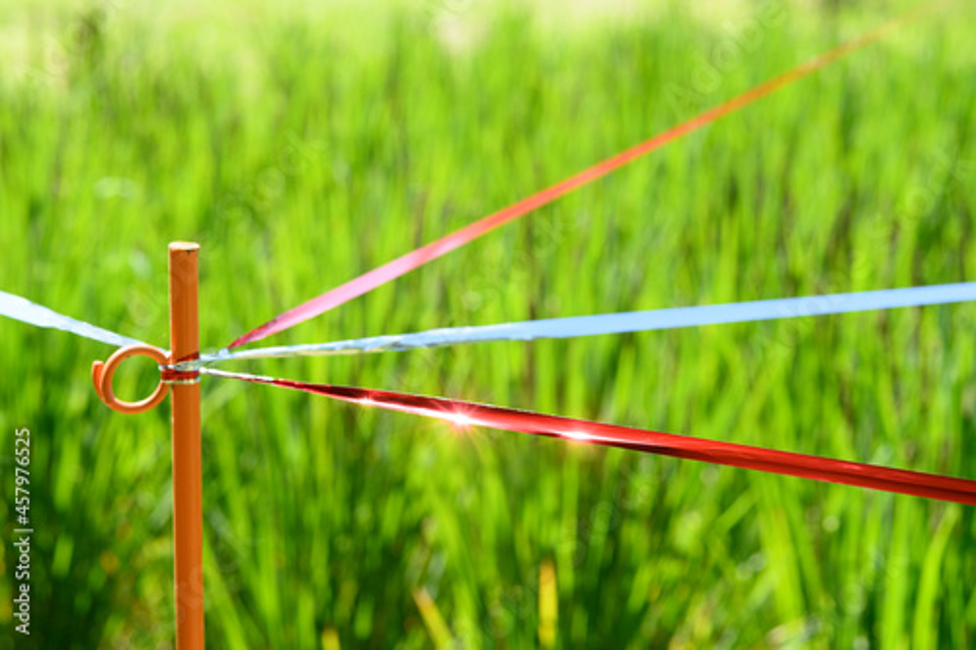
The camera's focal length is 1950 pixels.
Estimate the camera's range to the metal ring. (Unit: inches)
29.8
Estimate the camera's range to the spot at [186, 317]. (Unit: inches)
30.3
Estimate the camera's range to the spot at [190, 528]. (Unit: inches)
30.7
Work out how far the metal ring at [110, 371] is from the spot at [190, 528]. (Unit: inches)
2.9
